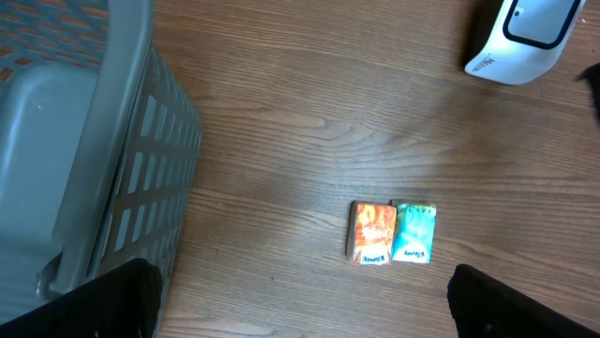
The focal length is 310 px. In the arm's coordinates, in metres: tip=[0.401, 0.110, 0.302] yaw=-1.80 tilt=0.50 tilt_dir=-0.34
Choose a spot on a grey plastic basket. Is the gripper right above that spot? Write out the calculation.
Grey plastic basket: at (100, 126)
Spot straight below the gripper: (286, 205)
Offset right in the picture ≈ -0.074 m
Offset up in the picture ≈ 0.050 m
Picture right, in the arm's axes = (cos(yaw), sin(yaw)) = (cos(-1.80), sin(-1.80)) = (-0.227, -0.974)
Picture up, in the arm's axes = (-sin(yaw), cos(yaw)) = (0.974, -0.227)
Move = offset right × picture right + offset up × picture up = -0.074 × (-0.227, -0.974) + 0.050 × (0.974, -0.227) = (0.065, 0.061) m
New position = tip + move = (0.401, 0.110) + (0.065, 0.061) = (0.466, 0.171) m
Length of the move = √(0.065² + 0.061²) = 0.089 m
Lined up (within 0.02 m)? 0.089 ≥ 0.02, so no
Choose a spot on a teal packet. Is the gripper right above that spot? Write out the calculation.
Teal packet: at (415, 216)
Spot straight below the gripper: (286, 205)
Offset right in the picture ≈ 0.159 m
Offset up in the picture ≈ -0.010 m
Picture right, in the arm's axes = (cos(yaw), sin(yaw)) = (cos(-1.80), sin(-1.80)) = (-0.227, -0.974)
Picture up, in the arm's axes = (-sin(yaw), cos(yaw)) = (0.974, -0.227)
Move = offset right × picture right + offset up × picture up = 0.159 × (-0.227, -0.974) + (-0.010) × (0.974, -0.227) = (-0.046, -0.153) m
New position = tip + move = (0.401, 0.110) + (-0.046, -0.153) = (0.355, -0.043) m
Length of the move = √((-0.046)² + (-0.153)²) = 0.160 m
Lined up (within 0.02 m)? 0.160 ≥ 0.02, so no
